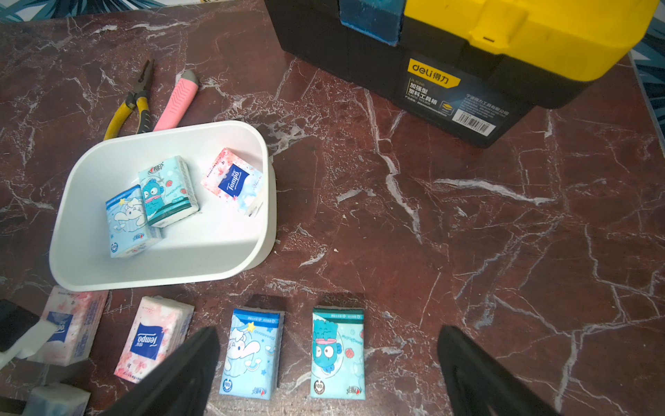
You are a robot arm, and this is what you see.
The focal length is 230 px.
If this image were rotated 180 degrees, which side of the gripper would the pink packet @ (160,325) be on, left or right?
right
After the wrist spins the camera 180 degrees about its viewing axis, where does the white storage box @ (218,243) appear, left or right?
right
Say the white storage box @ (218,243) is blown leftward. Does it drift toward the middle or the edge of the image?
the edge
